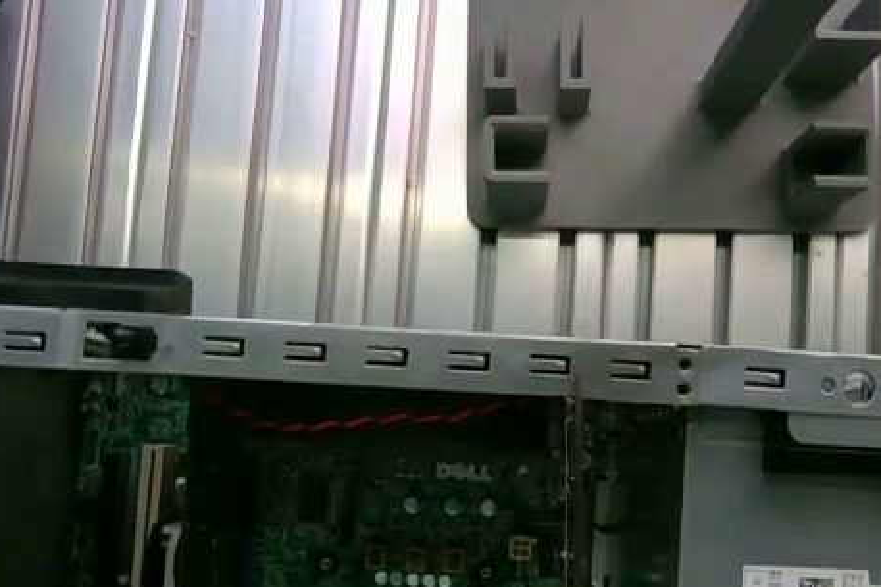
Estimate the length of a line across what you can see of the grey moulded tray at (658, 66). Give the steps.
Real size ≈ 20.3 cm
Edge pixels: (470, 77), (868, 77)
Size in the image = 868 − 470 = 398 px
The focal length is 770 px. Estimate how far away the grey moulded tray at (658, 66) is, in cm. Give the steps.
Depth = focal length × real size / size in the image = 770 × 20.3 / 398 = 39.3 cm
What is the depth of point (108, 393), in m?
0.36
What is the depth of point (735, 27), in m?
0.32
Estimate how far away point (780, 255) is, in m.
0.39
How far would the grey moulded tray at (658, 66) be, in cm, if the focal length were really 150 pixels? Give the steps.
Depth = focal length × real size / size in the image = 150 × 20.3 / 398 = 7.7 cm
